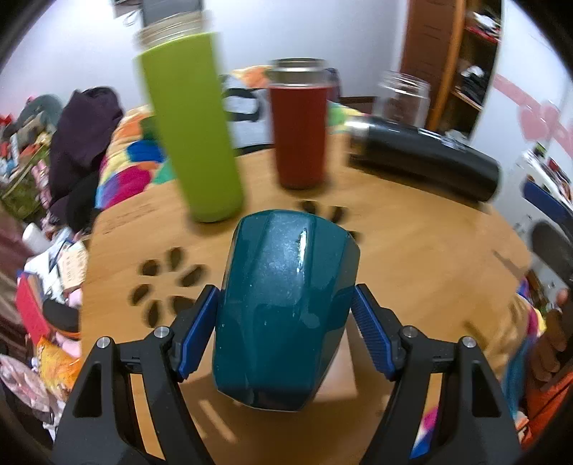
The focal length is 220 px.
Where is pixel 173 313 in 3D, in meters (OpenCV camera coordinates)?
(-0.088, 0.064, 0.145)

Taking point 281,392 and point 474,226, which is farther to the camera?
point 474,226

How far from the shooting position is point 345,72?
1630 millimetres

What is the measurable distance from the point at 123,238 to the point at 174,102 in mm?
166

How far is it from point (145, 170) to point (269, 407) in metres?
0.55

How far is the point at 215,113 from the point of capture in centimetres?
13.9

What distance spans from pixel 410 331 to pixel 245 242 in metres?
0.08

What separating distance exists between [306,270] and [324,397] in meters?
0.09

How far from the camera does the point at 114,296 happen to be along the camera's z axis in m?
0.15

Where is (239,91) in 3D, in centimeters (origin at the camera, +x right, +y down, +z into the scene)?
(-11.9, -34.9, 46.2)

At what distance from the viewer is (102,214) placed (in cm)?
22.8

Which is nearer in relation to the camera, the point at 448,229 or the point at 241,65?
the point at 448,229

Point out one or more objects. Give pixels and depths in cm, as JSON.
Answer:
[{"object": "round wooden table", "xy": [412, 250], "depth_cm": 17.3}, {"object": "dark teal cup", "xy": [286, 307], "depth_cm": 8.1}]

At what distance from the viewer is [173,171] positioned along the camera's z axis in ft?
0.54

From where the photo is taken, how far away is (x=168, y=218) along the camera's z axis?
0.21m

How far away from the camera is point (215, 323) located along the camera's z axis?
0.10 meters

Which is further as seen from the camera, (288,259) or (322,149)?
(322,149)

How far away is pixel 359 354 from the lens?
0.12 metres
